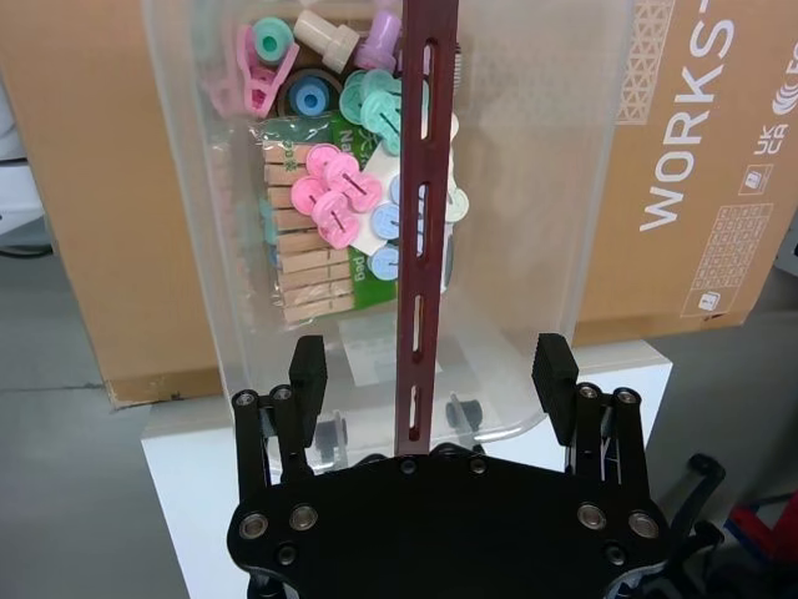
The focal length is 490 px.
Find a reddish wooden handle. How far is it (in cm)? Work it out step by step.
Location: (415, 212)
Endpoints: (399, 226), (444, 228)
Span in the image = √((444 − 399)² + (228 − 226)²) = 45 px
True span ≈ 1.9 cm
Depth = focal length × true span / span in the image = 490 × 1.9 / 45 = 20.7 cm
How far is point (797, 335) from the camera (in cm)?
130.2
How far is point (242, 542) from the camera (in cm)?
10.5
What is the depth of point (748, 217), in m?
0.458
